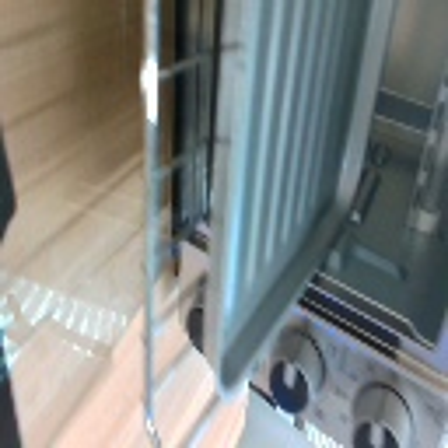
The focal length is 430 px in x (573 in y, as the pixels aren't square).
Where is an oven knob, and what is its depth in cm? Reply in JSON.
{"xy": [295, 376], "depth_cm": 28.5}
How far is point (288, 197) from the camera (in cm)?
24.6
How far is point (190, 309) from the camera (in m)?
0.309
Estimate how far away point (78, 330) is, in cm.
26.7
